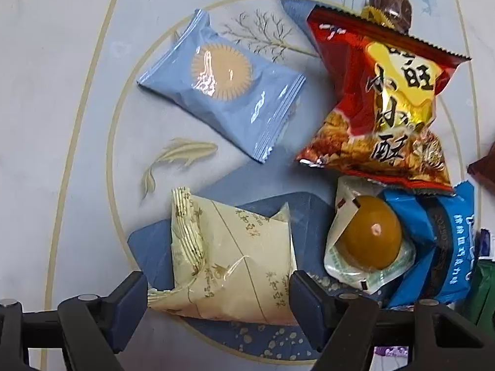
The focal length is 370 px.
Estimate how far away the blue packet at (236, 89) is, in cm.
22.2
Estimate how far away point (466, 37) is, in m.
0.26
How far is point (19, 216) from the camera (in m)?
0.20
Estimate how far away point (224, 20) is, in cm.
22.7
